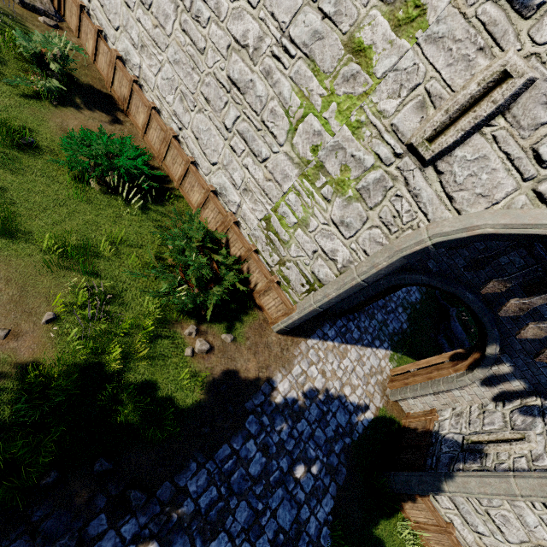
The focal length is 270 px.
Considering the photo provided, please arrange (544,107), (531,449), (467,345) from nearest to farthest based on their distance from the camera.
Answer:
1. (544,107)
2. (531,449)
3. (467,345)

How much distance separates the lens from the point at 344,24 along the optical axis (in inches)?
178

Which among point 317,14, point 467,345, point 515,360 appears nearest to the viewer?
point 317,14

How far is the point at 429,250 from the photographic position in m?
4.74

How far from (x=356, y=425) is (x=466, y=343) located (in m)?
7.82

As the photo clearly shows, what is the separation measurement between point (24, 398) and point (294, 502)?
5369 millimetres

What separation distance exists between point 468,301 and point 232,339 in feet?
19.5

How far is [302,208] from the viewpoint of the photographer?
6094 millimetres

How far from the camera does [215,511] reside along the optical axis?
16.1ft

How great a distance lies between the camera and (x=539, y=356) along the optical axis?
491 centimetres

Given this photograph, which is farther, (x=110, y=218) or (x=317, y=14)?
(x=110, y=218)

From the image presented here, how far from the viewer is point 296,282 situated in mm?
6914

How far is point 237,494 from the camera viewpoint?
5230 millimetres

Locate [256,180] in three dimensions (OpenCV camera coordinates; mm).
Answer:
(-405, -2253, 6645)

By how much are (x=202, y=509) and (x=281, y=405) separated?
2.55 meters

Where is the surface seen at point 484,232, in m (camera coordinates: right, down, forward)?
(3.17, -0.62, 4.11)

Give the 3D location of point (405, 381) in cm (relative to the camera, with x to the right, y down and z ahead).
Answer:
(429, 351, 889)

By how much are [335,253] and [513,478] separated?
17.9 feet

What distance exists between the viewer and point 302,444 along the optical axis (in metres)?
6.50

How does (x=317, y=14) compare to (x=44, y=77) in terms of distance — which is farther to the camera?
(x=44, y=77)

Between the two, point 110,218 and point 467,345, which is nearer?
point 110,218

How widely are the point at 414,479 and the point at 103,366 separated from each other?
7.45m

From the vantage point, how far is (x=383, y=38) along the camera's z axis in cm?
429
